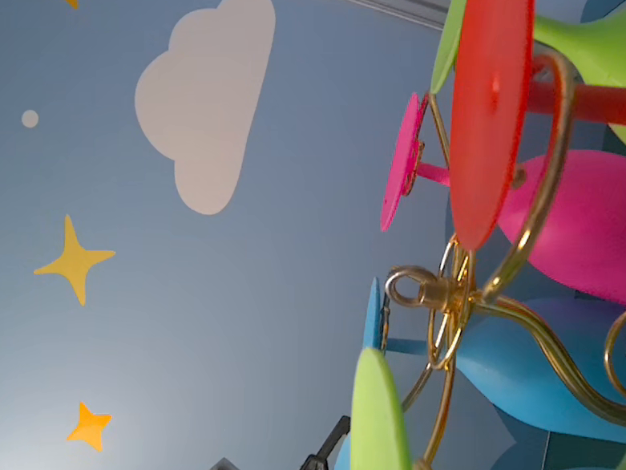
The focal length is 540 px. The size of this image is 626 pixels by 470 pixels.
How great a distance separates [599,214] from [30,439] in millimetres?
777

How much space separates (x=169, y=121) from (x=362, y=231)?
30.1 cm

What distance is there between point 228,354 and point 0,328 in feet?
0.955

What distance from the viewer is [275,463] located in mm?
783

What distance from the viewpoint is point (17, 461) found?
78.7cm

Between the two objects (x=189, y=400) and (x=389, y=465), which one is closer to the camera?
(x=389, y=465)

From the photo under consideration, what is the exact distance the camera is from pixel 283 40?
791mm

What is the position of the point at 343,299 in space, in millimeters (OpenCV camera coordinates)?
(51, 86, 786)

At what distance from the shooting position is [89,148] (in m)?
0.791

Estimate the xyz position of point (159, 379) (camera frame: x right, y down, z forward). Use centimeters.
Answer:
(-20.0, 18.5, 78.7)

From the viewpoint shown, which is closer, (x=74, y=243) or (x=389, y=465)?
(x=389, y=465)

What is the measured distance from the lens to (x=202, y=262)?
2.586ft

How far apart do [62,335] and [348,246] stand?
0.396 m

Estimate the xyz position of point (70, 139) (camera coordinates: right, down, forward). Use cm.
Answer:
(-31.3, -11.9, 79.1)

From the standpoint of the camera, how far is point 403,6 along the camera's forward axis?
0.766 meters

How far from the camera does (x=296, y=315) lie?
78.6 centimetres

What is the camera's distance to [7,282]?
2.590 feet

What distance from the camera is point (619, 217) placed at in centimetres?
26.8

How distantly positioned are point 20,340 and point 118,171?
24.3 cm

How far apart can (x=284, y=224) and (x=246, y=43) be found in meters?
0.243

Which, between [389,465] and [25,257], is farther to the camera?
[25,257]
